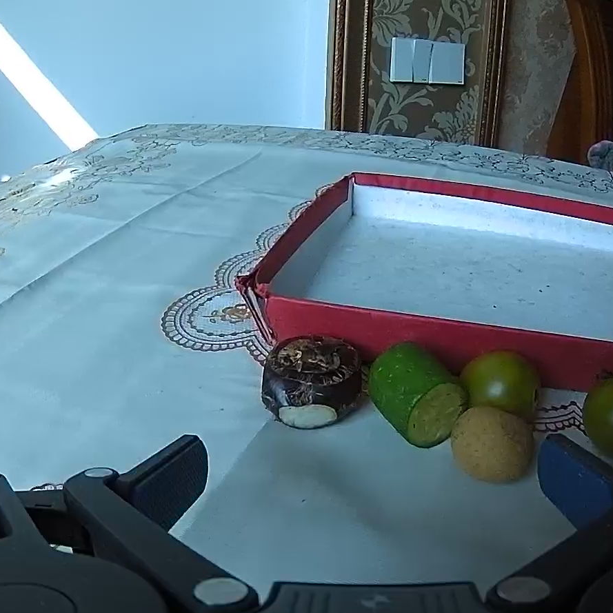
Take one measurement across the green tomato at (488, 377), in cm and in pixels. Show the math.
Physical span ≈ 3.2 cm
Edges: (462, 371), (538, 390)
Apparent span = √((538 − 462)² + (390 − 371)²) = 78 px
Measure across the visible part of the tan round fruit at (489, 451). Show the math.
Physical span ≈ 2.6 cm
Edges: (480, 480), (503, 411)
Apparent span = √((503 − 480)² + (480 − 411)²) = 73 px
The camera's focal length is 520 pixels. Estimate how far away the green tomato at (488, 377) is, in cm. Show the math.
Depth = focal length × physical span ÷ apparent span = 520 × 3.2 ÷ 78 = 21.3 cm
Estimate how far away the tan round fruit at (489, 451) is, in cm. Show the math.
Depth = focal length × physical span ÷ apparent span = 520 × 2.6 ÷ 73 = 18.5 cm
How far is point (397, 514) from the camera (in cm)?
16.9
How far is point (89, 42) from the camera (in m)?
0.697
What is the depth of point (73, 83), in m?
0.718
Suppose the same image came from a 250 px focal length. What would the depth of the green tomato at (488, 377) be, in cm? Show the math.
Depth = focal length × physical span ÷ apparent span = 250 × 3.2 ÷ 78 = 10.3 cm
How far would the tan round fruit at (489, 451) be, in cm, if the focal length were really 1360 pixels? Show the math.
Depth = focal length × physical span ÷ apparent span = 1360 × 2.6 ÷ 73 = 48.4 cm
